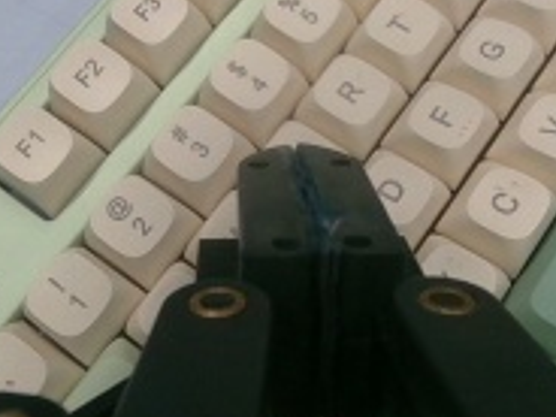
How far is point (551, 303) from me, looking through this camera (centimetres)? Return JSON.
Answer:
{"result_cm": 11.7}
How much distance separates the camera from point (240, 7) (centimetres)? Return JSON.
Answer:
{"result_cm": 15.0}
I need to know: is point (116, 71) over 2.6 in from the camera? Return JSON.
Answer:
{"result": true}
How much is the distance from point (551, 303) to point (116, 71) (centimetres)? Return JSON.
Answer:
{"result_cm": 9.6}
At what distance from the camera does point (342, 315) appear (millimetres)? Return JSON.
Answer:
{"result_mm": 85}
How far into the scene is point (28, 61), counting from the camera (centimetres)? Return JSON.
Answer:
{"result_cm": 19.0}
